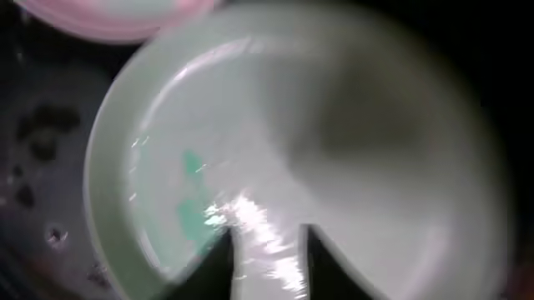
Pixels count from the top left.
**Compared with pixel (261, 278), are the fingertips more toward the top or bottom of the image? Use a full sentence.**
The fingertips are nearer the top of the image than pixel (261, 278).

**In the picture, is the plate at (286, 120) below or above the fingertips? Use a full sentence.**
In the picture, the plate at (286, 120) is above the fingertips.

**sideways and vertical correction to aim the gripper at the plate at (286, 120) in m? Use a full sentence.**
The alignment correction needed for the plate at (286, 120) in the gripper's own frame is 0.010 m to the right and 0.030 m up.

